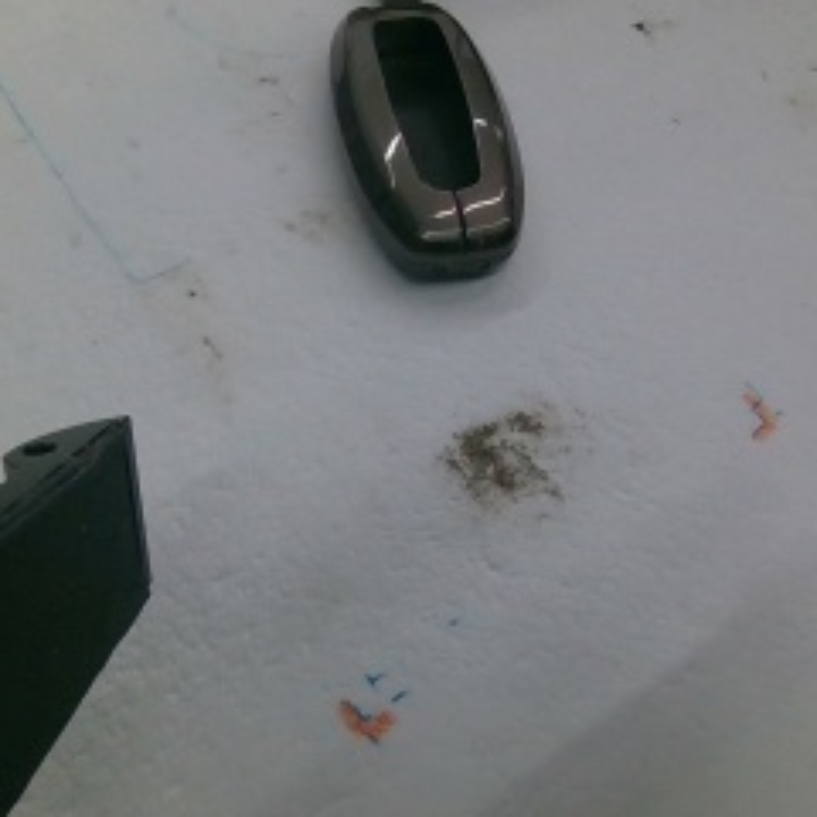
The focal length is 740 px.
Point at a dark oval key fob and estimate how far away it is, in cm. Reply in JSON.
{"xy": [423, 124], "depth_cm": 17.5}
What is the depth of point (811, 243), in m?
0.182
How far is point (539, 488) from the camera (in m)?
0.143
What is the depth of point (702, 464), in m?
0.148
